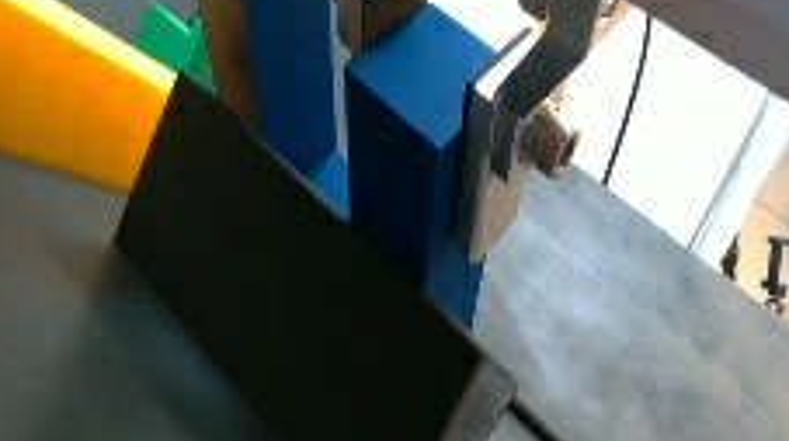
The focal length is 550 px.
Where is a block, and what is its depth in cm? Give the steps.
Pixel: (384, 404)
Edge pixels: (228, 378), (360, 239)
Size in pixels = √((360 − 228)² + (378 − 239)²) = 192 px
Actual size ≈ 5.1 cm
Distance = focal length × actual size ÷ size in pixels = 550 × 5.1 ÷ 192 = 14.6 cm
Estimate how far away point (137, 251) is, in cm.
17.5
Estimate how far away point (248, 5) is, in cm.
14.8
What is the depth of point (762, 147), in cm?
49.0
